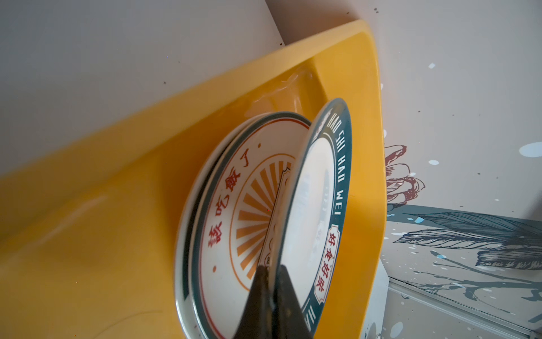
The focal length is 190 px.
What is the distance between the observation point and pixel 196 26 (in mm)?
120

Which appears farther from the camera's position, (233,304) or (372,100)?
(372,100)

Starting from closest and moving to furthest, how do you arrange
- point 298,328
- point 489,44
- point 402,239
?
point 298,328, point 489,44, point 402,239

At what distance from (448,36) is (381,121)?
7.8cm

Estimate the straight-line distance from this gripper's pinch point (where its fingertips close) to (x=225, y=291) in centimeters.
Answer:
5.0

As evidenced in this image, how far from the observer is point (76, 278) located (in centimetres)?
8.4

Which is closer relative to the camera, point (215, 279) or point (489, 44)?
point (215, 279)

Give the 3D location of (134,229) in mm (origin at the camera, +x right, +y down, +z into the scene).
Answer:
(-70, 31, 99)

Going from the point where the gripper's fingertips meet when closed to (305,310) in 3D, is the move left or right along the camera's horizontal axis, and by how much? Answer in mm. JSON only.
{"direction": "right", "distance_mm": 30}

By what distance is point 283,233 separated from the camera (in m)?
0.085

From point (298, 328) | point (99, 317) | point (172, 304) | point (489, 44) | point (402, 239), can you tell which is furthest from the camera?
point (402, 239)

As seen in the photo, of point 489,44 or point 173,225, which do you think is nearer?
point 173,225

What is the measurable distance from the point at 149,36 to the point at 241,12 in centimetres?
7.5

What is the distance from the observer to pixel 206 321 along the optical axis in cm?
10.9

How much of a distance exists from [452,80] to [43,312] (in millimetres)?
305

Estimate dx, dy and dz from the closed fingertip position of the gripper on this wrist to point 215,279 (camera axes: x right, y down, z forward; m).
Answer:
(-0.033, 0.016, 0.025)

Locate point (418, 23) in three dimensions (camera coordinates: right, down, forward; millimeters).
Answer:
(119, -106, 152)

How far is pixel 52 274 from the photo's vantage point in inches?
3.09

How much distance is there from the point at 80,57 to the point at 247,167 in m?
0.096

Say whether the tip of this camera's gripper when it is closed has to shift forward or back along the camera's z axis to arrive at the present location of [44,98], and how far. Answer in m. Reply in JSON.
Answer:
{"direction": "back", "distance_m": 0.019}

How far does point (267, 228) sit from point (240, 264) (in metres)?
0.034

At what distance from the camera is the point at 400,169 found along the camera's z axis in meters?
0.294

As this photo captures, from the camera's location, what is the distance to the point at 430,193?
0.312 m

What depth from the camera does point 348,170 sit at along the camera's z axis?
0.199m

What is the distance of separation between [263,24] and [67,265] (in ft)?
0.629

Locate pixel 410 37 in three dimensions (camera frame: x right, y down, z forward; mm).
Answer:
(118, -101, 161)

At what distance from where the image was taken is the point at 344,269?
23.6 cm
